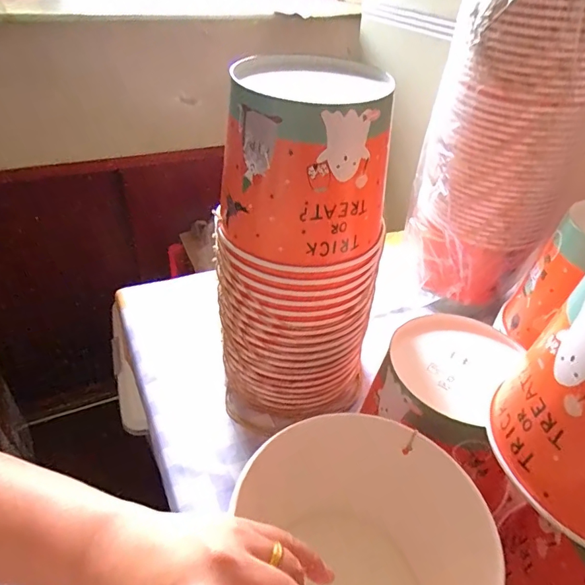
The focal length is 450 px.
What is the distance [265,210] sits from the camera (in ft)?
1.19

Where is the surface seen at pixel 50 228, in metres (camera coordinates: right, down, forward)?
(-0.577, -0.152, 1.064)

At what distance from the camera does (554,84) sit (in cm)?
44.0

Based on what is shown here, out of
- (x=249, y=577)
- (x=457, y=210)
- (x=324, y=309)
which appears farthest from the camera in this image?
(x=457, y=210)

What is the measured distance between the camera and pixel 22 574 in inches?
9.52

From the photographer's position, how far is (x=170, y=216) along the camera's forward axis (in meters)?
1.16

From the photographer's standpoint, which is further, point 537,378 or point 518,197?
point 518,197

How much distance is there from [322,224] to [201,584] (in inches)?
10.18

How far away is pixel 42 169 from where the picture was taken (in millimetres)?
931

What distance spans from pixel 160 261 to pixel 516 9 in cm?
102.8

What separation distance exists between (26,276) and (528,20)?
3.807 feet

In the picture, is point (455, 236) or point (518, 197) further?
point (455, 236)

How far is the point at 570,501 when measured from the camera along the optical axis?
0.894 feet

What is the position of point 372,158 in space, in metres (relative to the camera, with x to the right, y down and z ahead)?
(0.063, -0.107, 0.356)

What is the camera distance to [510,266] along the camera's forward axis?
1.939ft

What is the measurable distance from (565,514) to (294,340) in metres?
0.25

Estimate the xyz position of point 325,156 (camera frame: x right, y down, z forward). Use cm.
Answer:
(2.5, -10.2, 33.2)

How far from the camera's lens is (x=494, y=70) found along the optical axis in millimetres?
452

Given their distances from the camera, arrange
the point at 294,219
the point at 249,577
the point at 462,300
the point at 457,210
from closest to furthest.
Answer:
the point at 249,577
the point at 294,219
the point at 457,210
the point at 462,300

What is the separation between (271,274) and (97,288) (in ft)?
3.28

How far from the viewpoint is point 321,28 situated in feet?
3.51

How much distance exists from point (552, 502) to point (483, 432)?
0.215ft

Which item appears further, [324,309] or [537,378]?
[324,309]
